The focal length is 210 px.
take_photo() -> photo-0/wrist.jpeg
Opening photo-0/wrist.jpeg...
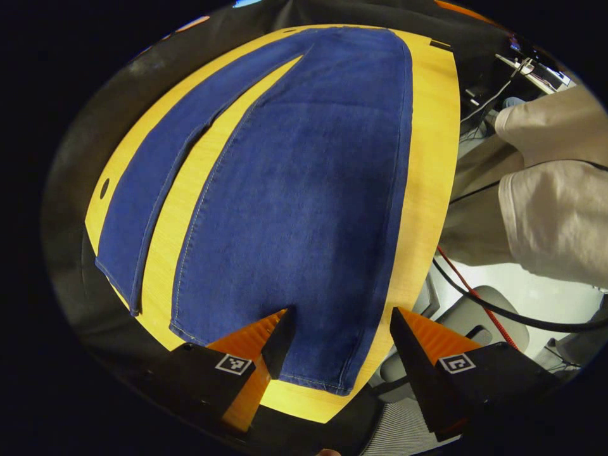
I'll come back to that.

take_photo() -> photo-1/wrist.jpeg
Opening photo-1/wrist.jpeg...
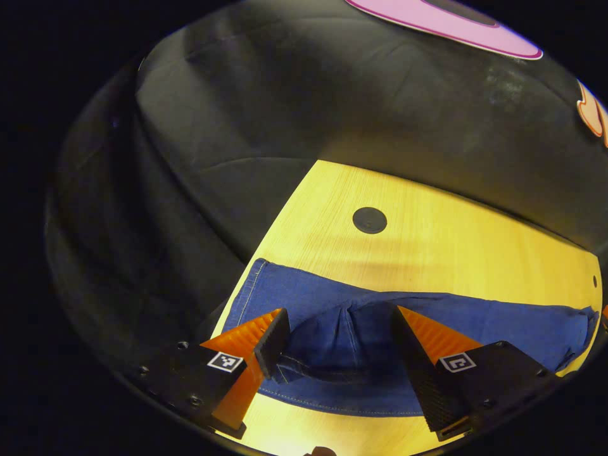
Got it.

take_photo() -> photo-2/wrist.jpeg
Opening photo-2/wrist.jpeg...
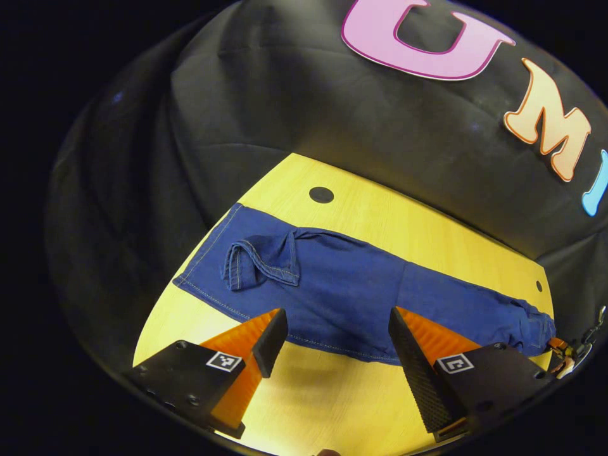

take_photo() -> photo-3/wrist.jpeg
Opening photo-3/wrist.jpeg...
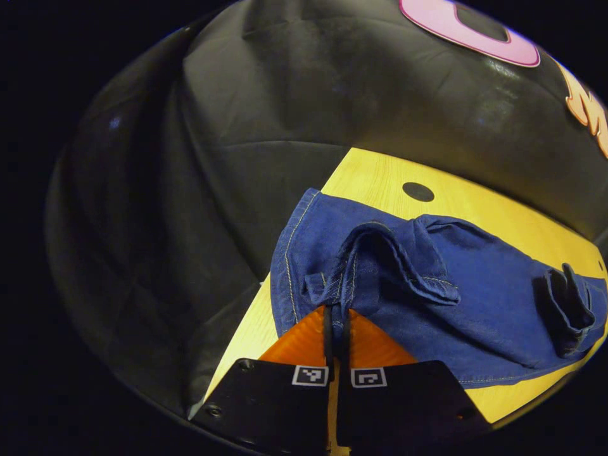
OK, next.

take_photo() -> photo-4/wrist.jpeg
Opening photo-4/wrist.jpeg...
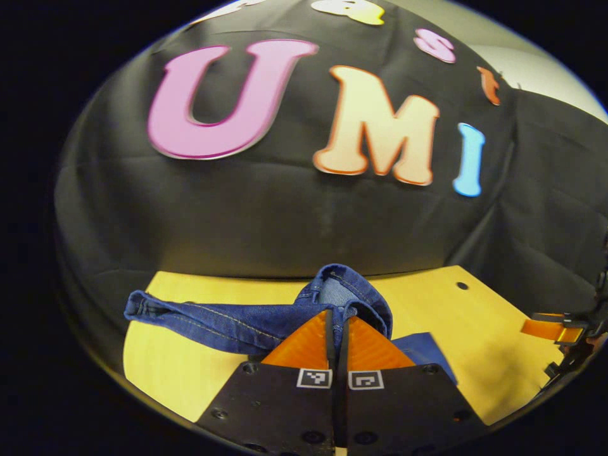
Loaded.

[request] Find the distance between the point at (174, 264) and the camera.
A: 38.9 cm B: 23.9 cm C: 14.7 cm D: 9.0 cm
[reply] A
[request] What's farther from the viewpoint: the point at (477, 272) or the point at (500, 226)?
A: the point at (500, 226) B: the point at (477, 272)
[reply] B
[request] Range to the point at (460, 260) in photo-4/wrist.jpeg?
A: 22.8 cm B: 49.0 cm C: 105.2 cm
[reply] B
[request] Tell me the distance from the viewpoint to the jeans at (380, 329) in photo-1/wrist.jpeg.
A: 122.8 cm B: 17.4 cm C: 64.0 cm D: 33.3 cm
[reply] B
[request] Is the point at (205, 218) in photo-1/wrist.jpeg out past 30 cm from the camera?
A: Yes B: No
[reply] A
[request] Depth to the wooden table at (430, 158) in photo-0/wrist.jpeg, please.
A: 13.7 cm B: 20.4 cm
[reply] A
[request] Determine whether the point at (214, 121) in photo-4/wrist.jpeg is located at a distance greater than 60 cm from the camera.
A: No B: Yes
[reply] A
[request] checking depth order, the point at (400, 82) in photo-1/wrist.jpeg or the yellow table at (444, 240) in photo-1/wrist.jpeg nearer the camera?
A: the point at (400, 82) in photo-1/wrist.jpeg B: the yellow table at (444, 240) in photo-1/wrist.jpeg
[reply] A
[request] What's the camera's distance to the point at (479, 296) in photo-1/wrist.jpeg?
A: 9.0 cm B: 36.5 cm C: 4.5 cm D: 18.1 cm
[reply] D
